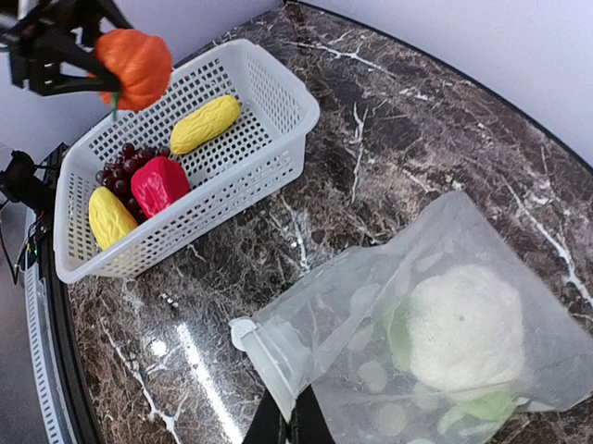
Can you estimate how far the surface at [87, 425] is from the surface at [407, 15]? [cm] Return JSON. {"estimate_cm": 80.0}
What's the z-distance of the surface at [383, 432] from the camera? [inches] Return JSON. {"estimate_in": 8.5}
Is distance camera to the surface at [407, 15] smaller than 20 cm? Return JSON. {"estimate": false}
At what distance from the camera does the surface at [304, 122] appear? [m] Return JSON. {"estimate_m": 0.290}
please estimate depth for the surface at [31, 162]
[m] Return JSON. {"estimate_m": 0.472}
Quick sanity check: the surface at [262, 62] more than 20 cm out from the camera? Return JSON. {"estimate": true}
